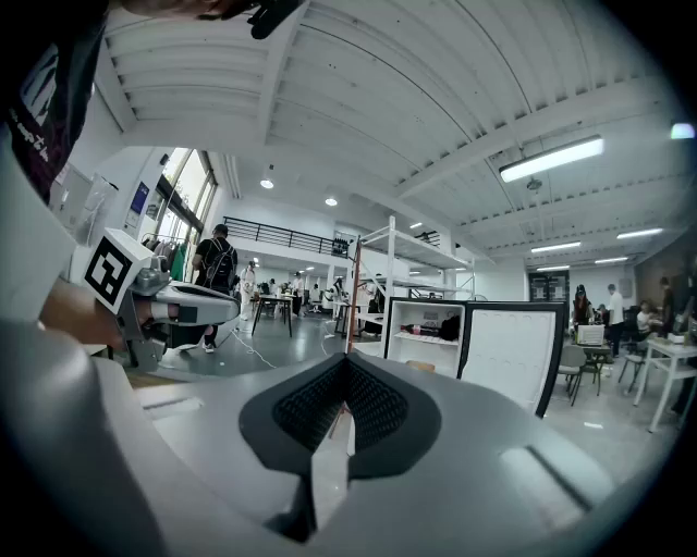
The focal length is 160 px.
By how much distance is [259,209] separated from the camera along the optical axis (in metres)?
6.29

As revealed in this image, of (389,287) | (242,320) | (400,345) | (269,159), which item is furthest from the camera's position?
(242,320)

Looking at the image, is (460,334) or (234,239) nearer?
(460,334)

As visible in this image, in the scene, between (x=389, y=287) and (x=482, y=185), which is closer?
(x=389, y=287)

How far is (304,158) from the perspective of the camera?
1.67 metres

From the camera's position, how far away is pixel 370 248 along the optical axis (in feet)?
6.93

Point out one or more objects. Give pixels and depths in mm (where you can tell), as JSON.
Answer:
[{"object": "container", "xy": [419, 367]}, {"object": "fridge", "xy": [424, 332], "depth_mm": 900}]

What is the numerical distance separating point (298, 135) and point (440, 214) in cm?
278.8

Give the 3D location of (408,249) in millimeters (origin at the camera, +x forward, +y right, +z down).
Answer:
(1986, 779, -293)

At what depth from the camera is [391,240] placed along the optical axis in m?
1.48

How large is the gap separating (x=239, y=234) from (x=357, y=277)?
6713mm

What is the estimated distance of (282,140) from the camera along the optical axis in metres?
1.53

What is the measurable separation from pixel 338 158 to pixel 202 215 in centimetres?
576.3

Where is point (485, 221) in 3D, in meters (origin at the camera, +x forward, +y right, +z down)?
(2.744, 2.870, -1.072)

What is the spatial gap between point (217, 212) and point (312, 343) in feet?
19.90

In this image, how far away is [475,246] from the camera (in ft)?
12.02

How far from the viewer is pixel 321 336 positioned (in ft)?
10.55

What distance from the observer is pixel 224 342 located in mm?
2046
